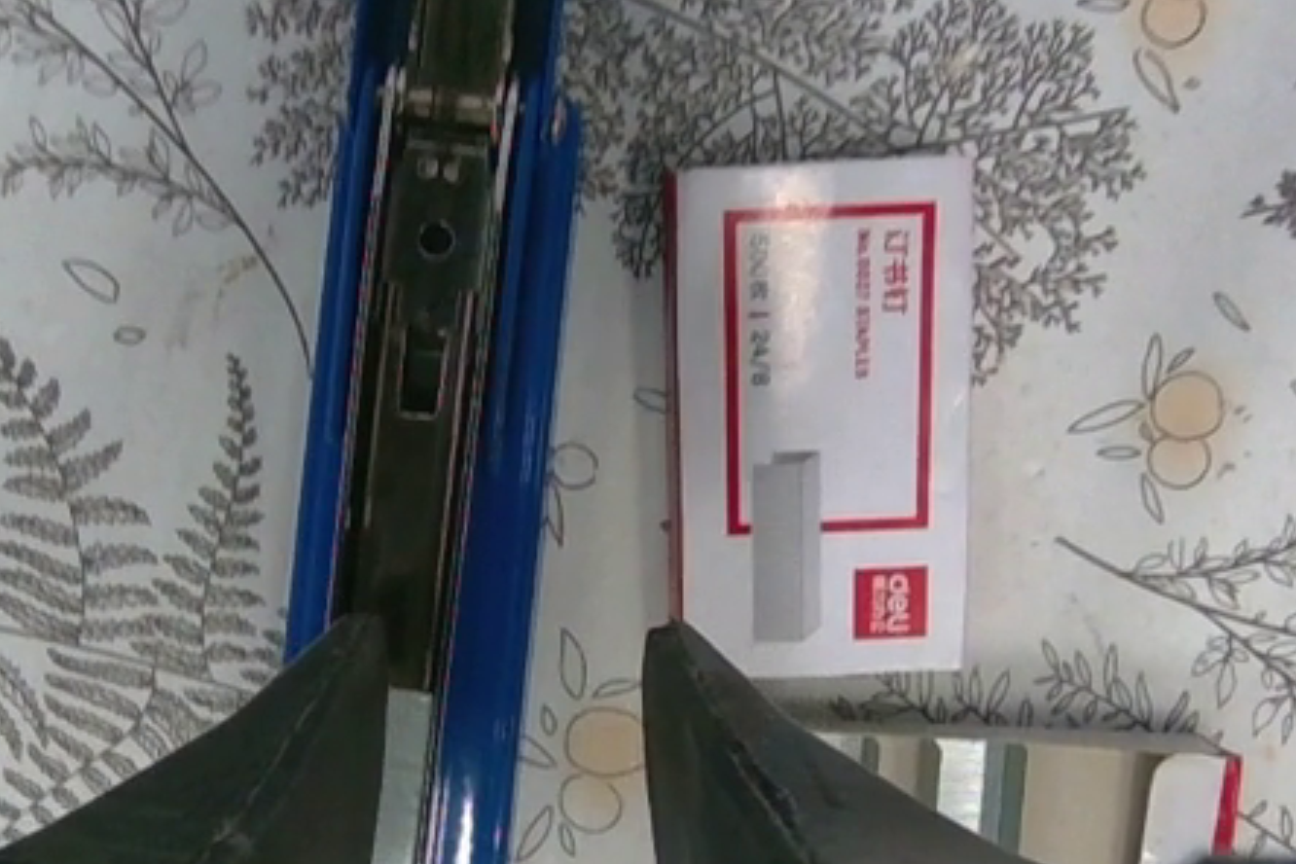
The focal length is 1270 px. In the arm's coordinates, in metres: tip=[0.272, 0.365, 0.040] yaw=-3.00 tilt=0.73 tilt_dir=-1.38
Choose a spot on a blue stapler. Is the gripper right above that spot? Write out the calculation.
Blue stapler: pixel (450, 220)
Where the gripper would land: (521, 613)
Gap right in the picture ~ -0.007 m
Gap up in the picture ~ 0.049 m
Picture right, in the arm's axes = (cos(yaw), sin(yaw)) = (cos(-3.00), sin(-3.00)) = (-0.990, -0.141)
Picture up, in the arm's axes = (-sin(yaw), cos(yaw)) = (0.141, -0.990)
Move = gap right * picture right + gap up * picture up = -0.007 * (-0.990, -0.141) + 0.049 * (0.141, -0.990) = (0.014, -0.048) m
Target = tip + move = (0.272, 0.365) + (0.014, -0.048) = (0.286, 0.317) m
Length of the move = sqrt(0.014**2 + (-0.048)**2) = 0.050 m
Lined up (within 0.02 m)? 0.050 >= 0.02, so no
